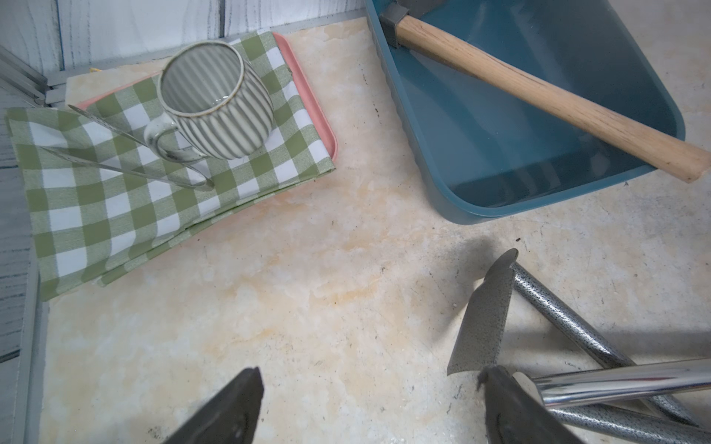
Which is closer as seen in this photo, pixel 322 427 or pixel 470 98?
pixel 322 427

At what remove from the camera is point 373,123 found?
1.025ft

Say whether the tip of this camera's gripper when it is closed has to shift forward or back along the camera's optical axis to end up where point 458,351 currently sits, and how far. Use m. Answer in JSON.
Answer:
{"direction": "forward", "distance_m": 0.126}

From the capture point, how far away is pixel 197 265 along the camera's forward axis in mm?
272

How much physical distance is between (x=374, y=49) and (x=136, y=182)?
33.8cm

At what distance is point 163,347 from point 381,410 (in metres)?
0.226

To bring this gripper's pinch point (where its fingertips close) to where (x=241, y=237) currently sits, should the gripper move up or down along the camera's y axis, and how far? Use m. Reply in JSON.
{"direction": "up", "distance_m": 0.047}

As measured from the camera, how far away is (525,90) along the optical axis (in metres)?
0.240

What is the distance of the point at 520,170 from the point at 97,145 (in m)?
0.502

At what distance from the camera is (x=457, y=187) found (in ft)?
0.946

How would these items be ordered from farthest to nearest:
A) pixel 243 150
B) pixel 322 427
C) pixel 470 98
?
pixel 470 98
pixel 243 150
pixel 322 427

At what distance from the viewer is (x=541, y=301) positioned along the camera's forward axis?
23.2 cm

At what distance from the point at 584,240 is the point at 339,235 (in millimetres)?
269

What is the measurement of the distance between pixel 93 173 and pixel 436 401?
44.2cm

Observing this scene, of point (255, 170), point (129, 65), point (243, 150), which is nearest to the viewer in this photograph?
point (243, 150)

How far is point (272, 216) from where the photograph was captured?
284 mm

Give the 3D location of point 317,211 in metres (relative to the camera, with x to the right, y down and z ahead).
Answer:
(-0.052, -0.024, 0.286)

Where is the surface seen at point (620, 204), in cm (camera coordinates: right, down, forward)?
(29.3, -3.2, 28.3)

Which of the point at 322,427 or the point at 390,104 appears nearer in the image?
the point at 322,427

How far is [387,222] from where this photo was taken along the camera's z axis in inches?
11.07

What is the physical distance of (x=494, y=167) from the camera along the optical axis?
294 mm

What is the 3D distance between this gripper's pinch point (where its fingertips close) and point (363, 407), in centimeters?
17.6

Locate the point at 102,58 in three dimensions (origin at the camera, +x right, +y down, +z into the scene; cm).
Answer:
(-36.7, -23.2, 35.1)

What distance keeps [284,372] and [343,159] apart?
0.226 m

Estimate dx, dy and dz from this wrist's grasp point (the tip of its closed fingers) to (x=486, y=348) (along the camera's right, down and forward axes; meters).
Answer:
(0.091, 0.029, 0.090)

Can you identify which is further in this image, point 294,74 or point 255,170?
point 294,74

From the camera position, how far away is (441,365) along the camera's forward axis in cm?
24.5
